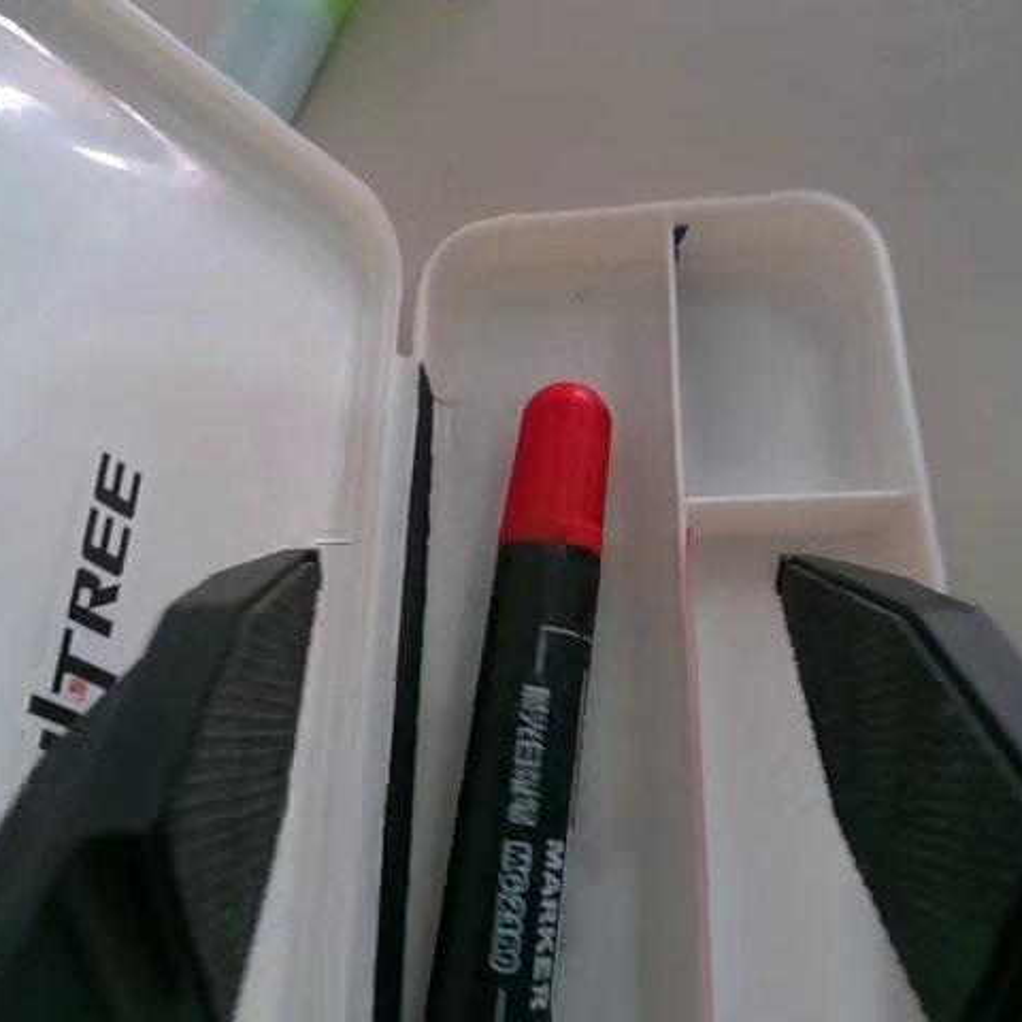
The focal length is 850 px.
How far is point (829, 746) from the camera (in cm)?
8.8
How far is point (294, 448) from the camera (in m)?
0.148
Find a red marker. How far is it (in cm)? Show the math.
Position in the image: (495, 957)
Endpoints: (475, 698), (581, 713)
Apparent size = sqrt((581 - 475)^2 + (713 - 698)^2) = 107 px
Physical size: about 1.8 cm
Distance = focal length * physical size / apparent size = 850 * 1.8 / 107 = 14.3 cm
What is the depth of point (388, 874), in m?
0.142
